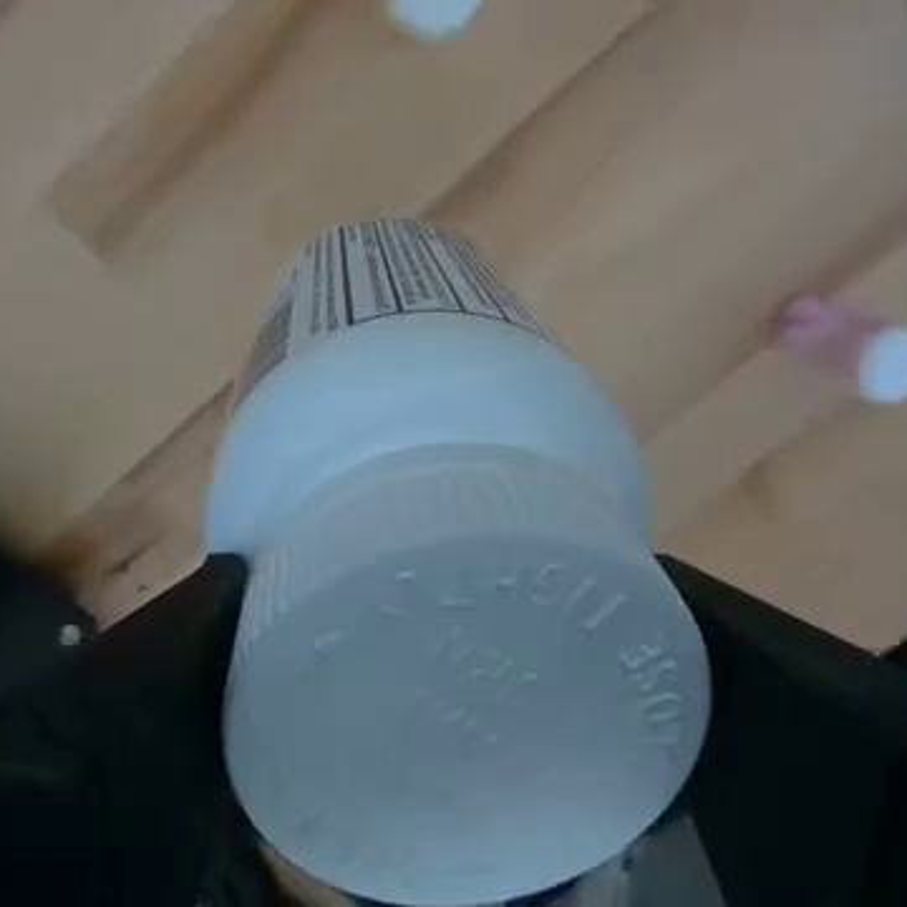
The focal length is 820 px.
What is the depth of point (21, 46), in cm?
26.1
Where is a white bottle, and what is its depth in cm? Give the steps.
Location: (467, 706)
Edge pixels: (252, 576), (646, 544)
Size in pixels = √((646 - 252)² + (576 - 544)²) = 395 px
True size ≈ 4.0 cm
Distance from the camera = focal length × true size / size in pixels = 820 × 4.0 / 395 = 8.3 cm
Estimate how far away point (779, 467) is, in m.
0.36
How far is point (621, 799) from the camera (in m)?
0.09
